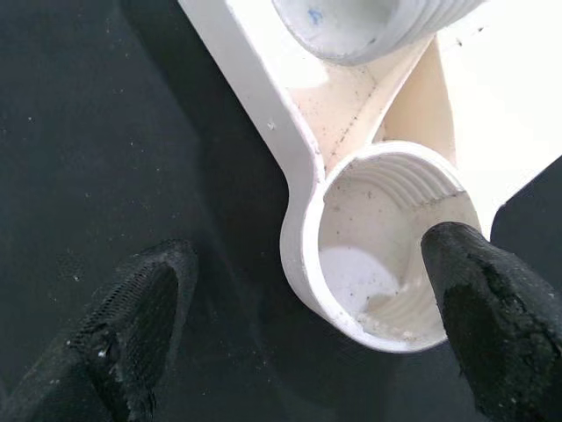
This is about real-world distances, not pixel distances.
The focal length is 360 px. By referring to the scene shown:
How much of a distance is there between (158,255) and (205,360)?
0.196 ft

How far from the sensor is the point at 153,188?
0.421ft

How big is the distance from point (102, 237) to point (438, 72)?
13.9cm

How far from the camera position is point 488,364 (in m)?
0.068

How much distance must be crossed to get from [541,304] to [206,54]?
0.442 ft

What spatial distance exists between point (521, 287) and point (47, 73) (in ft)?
0.498

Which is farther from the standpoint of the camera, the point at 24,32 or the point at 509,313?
the point at 24,32

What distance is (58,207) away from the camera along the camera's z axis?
0.390 feet

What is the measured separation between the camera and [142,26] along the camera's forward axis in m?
0.136

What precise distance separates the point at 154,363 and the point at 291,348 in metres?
0.073

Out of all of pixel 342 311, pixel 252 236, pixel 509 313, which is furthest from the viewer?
pixel 252 236

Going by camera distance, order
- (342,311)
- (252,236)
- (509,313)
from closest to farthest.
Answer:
(509,313) < (342,311) < (252,236)

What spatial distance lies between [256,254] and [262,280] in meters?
0.010

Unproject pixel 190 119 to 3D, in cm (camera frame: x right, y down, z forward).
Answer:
(-3.5, -3.3, 13.6)

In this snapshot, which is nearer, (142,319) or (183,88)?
(142,319)

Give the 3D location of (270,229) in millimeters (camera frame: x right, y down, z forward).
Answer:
(-4, 9, 140)

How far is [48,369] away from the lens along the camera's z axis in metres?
0.059

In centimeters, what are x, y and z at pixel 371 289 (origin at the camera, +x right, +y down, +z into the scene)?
(3.5, 3.3, 14.2)

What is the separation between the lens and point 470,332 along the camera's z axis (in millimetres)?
74

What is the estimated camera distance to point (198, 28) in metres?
0.131

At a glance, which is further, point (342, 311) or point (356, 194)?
point (356, 194)

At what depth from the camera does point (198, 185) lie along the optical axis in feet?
0.437

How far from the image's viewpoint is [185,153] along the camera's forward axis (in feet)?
0.439
